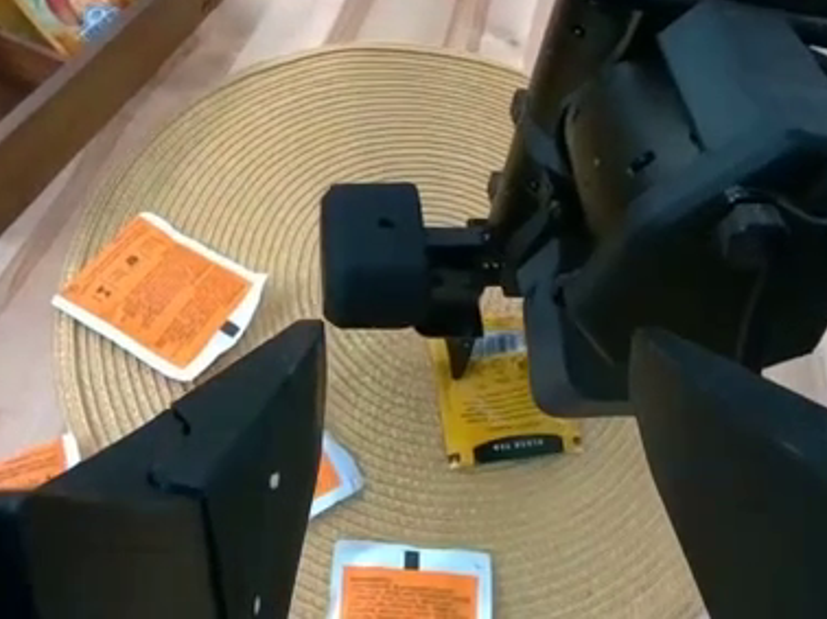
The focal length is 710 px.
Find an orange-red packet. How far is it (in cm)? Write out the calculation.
Location: (158, 294)
Edge pixels: (100, 253), (237, 339)
Size in the image = √((237 - 100)² + (339 - 253)²) = 162 px
Physical size ≈ 8.0 cm
Distance = focal length × physical size / size in the image = 710 × 8.0 / 162 = 35.1 cm
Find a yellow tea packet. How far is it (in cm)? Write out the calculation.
Location: (497, 429)
Edge pixels: (493, 317), (515, 457)
Size in the image = √((515 - 493)² + (457 - 317)²) = 142 px
Physical size ≈ 6.9 cm
Distance = focal length × physical size / size in the image = 710 × 6.9 / 142 = 34.5 cm
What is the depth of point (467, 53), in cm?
48.4
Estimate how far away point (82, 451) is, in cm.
29.5
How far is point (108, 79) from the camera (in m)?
0.381
